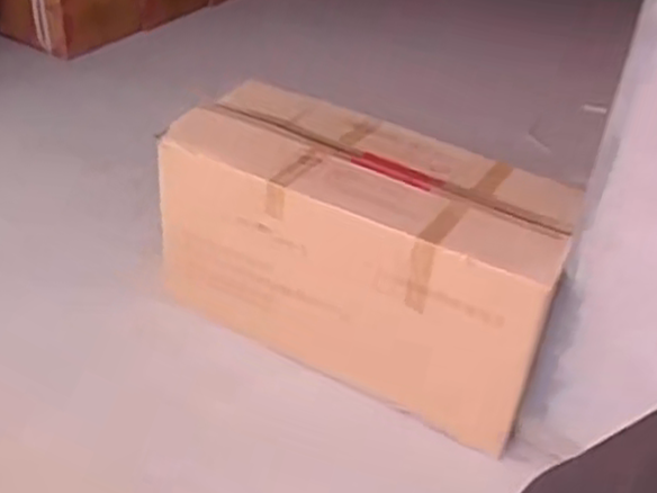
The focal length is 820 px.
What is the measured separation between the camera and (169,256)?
76.92 inches

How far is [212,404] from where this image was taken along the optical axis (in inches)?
77.44

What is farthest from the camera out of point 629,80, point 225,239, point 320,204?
point 225,239

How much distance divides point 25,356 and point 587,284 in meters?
1.22

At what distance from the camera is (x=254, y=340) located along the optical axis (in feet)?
6.40

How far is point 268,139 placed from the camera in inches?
70.56

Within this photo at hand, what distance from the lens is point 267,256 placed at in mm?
1789

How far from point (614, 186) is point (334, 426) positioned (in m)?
0.86

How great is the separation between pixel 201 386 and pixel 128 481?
36.0 cm

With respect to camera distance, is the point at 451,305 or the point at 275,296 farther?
the point at 275,296

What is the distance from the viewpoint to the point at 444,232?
1.57m

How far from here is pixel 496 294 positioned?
156.3 centimetres

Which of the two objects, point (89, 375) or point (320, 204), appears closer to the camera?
point (320, 204)

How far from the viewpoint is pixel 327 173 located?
5.526ft

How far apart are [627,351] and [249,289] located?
0.81m

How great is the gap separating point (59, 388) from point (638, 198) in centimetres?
128.7

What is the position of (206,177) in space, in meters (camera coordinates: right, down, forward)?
(-0.261, -0.148, 1.756)

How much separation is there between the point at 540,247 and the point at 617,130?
0.32 meters

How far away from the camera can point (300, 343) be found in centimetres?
185.7

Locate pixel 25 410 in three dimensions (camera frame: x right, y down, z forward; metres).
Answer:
(-0.668, 0.361, 1.793)

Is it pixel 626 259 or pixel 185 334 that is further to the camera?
pixel 185 334

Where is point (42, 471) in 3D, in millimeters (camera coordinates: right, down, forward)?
(-574, 450, 1633)

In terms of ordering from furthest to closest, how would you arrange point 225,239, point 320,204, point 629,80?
point 225,239 > point 320,204 > point 629,80
